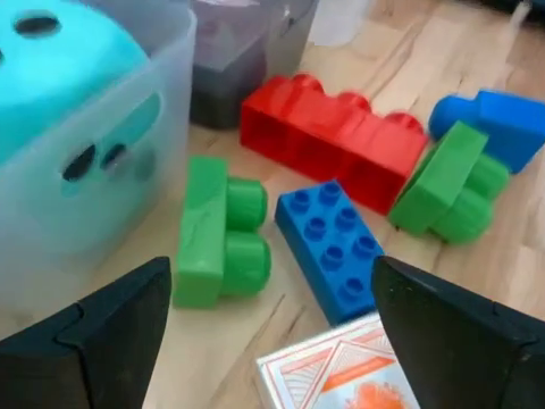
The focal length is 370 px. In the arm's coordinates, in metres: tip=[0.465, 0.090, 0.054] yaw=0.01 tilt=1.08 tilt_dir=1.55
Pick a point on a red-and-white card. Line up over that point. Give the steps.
Red-and-white card: at (350, 369)
Spot straight below the gripper: (261, 347)
Gap right in the picture ~ 0.030 m
Gap up in the picture ~ -0.014 m
Picture right, in the arm's axes = (cos(yaw), sin(yaw)) = (cos(0.01), sin(0.01)) = (1.000, 0.010)
Picture up, in the arm's axes = (-sin(yaw), cos(yaw)) = (-0.010, 1.000)
Move = gap right * picture right + gap up * picture up = 0.030 * (1.000, 0.010) + (-0.014) * (-0.010, 1.000) = (0.030, -0.014) m
New position = tip + move = (0.465, 0.090) + (0.030, -0.014) = (0.495, 0.076) m
Distance to move = sqrt(0.030**2 + (-0.014)**2) = 0.033 m
Lined up to begin with (within 0.02 m)? 0.033 >= 0.02, so no
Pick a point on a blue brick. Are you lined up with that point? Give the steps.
Blue brick: at (340, 250)
Spot straight below the gripper: (261, 347)
Gap right in the picture ~ 0.032 m
Gap up in the picture ~ 0.034 m
Picture right, in the arm's axes = (cos(yaw), sin(yaw)) = (cos(0.01), sin(0.01)) = (1.000, 0.010)
Picture up, in the arm's axes = (-sin(yaw), cos(yaw)) = (-0.010, 1.000)
Move = gap right * picture right + gap up * picture up = 0.032 * (1.000, 0.010) + 0.034 * (-0.010, 1.000) = (0.032, 0.034) m
New position = tip + move = (0.465, 0.090) + (0.032, 0.034) = (0.497, 0.124) m
Distance to move = sqrt(0.032**2 + 0.034**2) = 0.047 m
Lined up (within 0.02 m)? 0.047 >= 0.02, so no
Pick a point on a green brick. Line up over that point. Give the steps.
Green brick: at (218, 232)
Spot straight below the gripper: (261, 347)
Gap right in the picture ~ -0.020 m
Gap up in the picture ~ 0.034 m
Picture right, in the arm's axes = (cos(yaw), sin(yaw)) = (cos(0.01), sin(0.01)) = (1.000, 0.010)
Picture up, in the arm's axes = (-sin(yaw), cos(yaw)) = (-0.010, 1.000)
Move = gap right * picture right + gap up * picture up = -0.020 * (1.000, 0.010) + 0.034 * (-0.010, 1.000) = (-0.020, 0.034) m
New position = tip + move = (0.465, 0.090) + (-0.020, 0.034) = (0.445, 0.124) m
Distance to move = sqrt((-0.020)**2 + 0.034**2) = 0.039 m
Lined up to begin with (within 0.02 m)? 0.039 >= 0.02, so no
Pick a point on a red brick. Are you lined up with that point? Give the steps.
Red brick: at (344, 125)
Spot straight below the gripper: (261, 347)
Gap right in the picture ~ 0.044 m
Gap up in the picture ~ 0.106 m
Picture right, in the arm's axes = (cos(yaw), sin(yaw)) = (cos(0.01), sin(0.01)) = (1.000, 0.010)
Picture up, in the arm's axes = (-sin(yaw), cos(yaw)) = (-0.010, 1.000)
Move = gap right * picture right + gap up * picture up = 0.044 * (1.000, 0.010) + 0.106 * (-0.010, 1.000) = (0.043, 0.106) m
New position = tip + move = (0.465, 0.090) + (0.043, 0.106) = (0.508, 0.196) m
Distance to move = sqrt(0.043**2 + 0.106**2) = 0.114 m
Lined up (within 0.02 m)? 0.114 >= 0.02, so no
